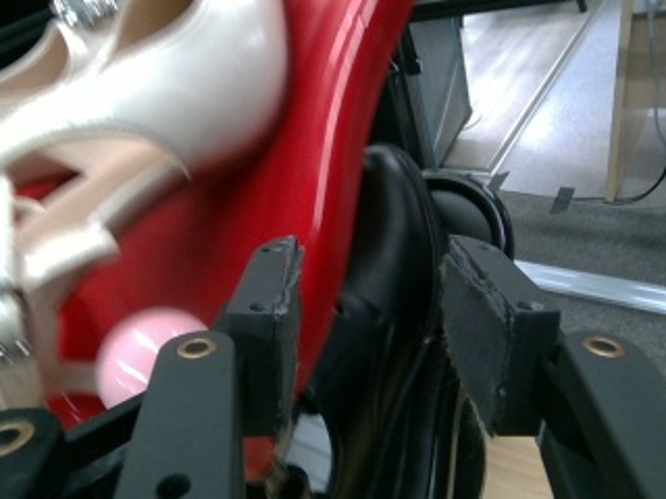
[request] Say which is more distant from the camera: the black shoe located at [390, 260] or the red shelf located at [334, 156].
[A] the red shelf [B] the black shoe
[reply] [B] the black shoe
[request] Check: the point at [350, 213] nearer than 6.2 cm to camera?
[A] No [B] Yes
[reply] [A] No
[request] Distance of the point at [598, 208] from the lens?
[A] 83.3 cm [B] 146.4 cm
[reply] [B] 146.4 cm
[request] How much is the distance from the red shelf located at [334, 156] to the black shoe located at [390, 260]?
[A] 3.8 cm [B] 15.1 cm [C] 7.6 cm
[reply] [B] 15.1 cm
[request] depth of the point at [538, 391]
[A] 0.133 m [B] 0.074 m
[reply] [B] 0.074 m
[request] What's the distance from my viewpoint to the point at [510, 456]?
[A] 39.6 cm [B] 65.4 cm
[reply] [A] 39.6 cm
